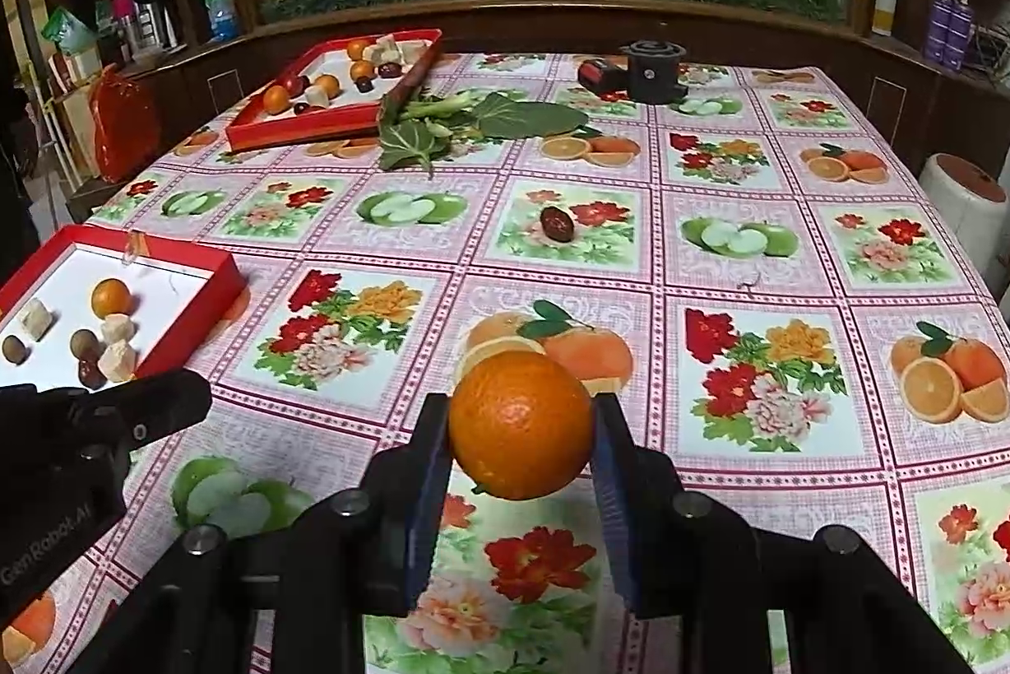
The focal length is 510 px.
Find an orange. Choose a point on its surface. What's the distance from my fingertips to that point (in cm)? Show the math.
Where the fingertips would meet: pixel (521, 421), depth ≈ 12.9 cm
Orange: pixel (521, 416), depth ≈ 10.0 cm
Forward = object depth − fingertip depth = 10.0 − 12.9 = -2.9 cm
Right of the fingertips ≈ 0.0 cm
Down from the fingertips ≈ -0.9 cm
Distance = √(forward² + right² + down²) = √((-2.9)² + 0.0² + (-0.9)²) = 3.0 cm
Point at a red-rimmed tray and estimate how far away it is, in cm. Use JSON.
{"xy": [356, 112], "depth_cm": 46.4}
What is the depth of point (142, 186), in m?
0.447
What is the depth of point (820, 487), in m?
0.187
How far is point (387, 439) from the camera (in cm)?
22.5
